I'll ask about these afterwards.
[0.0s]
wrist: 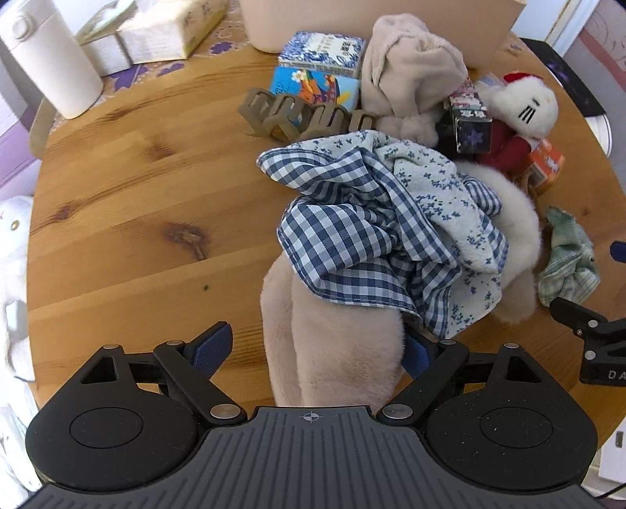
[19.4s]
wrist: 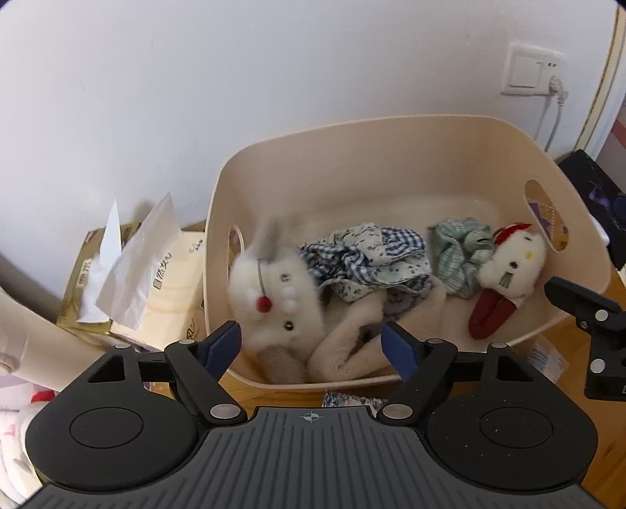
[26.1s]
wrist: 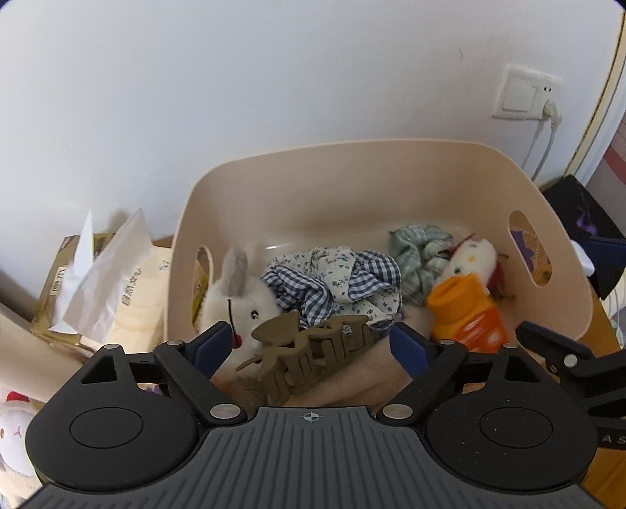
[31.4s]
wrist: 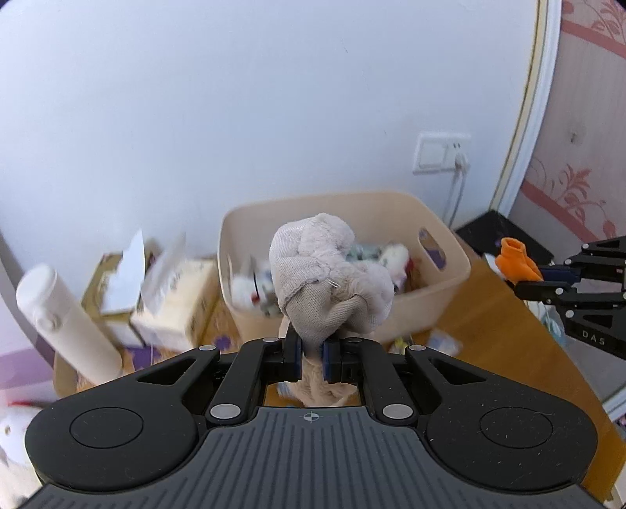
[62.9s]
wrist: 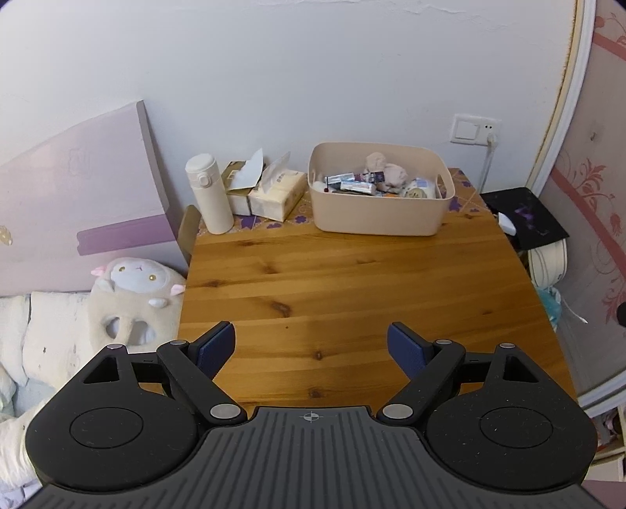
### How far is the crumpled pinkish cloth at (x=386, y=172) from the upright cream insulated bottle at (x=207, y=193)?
About 40.2 centimeters.

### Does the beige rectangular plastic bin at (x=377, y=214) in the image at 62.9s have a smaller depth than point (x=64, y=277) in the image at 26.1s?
No.

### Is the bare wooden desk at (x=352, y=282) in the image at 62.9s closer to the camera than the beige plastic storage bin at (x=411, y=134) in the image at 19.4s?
No.

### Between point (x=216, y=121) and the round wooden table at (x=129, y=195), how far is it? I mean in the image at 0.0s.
About 9.4 centimeters.

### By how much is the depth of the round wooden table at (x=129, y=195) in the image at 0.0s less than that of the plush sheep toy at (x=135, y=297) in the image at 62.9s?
44.7 centimeters.

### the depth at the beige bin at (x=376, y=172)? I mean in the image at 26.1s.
About 25.9 centimeters.

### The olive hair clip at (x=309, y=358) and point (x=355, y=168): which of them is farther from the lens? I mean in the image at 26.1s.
Point (x=355, y=168).

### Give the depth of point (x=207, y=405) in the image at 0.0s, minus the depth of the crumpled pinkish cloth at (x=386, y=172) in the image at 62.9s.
-57.6 centimeters.

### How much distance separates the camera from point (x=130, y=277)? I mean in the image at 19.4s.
About 19.9 centimeters.

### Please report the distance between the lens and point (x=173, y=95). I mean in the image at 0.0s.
About 23.0 centimeters.

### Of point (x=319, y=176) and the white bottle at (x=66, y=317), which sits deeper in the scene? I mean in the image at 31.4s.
Point (x=319, y=176).

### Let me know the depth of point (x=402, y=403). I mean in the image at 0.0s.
About 6.2 centimeters.

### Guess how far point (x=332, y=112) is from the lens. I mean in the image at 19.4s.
About 29.4 centimeters.

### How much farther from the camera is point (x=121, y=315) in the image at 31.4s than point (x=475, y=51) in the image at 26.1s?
7.2 centimeters.

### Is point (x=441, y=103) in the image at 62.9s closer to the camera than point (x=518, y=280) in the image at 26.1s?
No.

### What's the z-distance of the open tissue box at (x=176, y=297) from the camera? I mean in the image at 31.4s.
About 33.9 centimeters.

